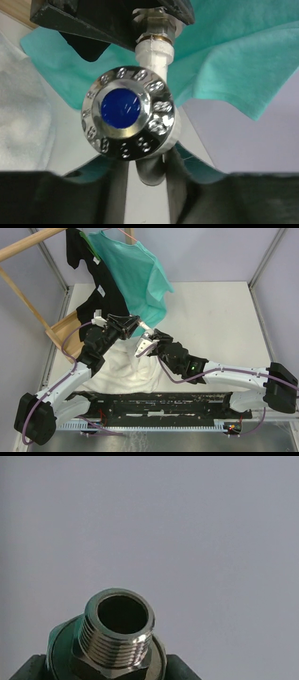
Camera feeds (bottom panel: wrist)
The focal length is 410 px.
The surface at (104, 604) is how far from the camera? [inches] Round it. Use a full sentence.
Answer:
In camera coordinates, the surface at (104, 604) has a depth of 5 in.
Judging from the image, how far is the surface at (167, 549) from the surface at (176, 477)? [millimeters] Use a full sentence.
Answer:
A straight line from the surface at (167, 549) to the surface at (176, 477) would be 157 mm long.
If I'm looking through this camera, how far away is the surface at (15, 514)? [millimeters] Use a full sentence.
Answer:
The distance between the lens and the surface at (15, 514) is 869 mm.
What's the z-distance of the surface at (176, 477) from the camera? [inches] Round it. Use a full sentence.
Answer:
Relative to the camera, the surface at (176, 477) sits at a depth of 35 in.
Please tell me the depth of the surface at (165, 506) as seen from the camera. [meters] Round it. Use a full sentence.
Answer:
The range from the camera to the surface at (165, 506) is 0.88 m.
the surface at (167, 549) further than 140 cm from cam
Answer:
no
